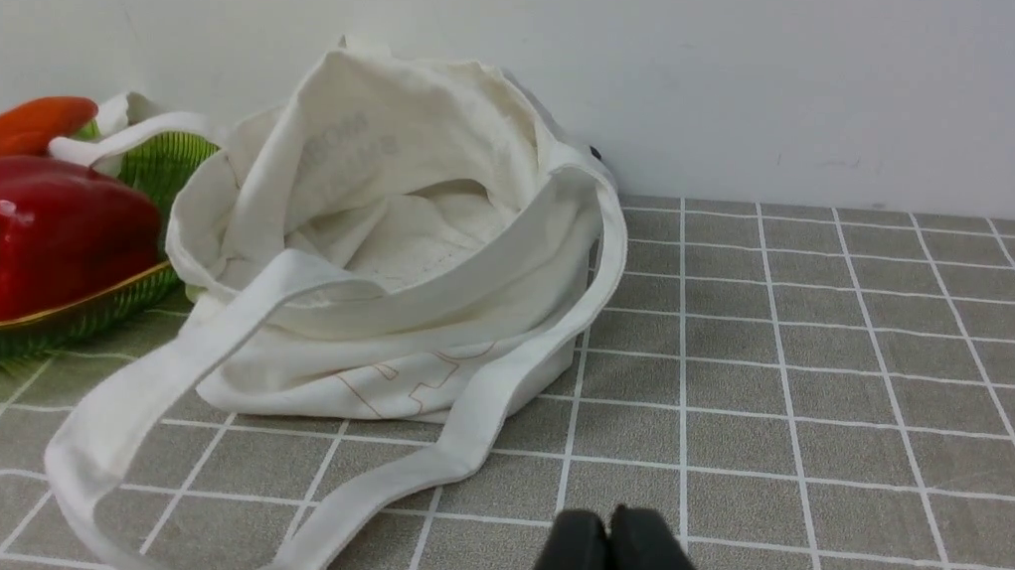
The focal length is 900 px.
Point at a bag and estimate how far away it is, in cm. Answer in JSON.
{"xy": [391, 266], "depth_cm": 46.8}
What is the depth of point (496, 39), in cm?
53.5
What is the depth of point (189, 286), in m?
0.387
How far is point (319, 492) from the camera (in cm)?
33.7
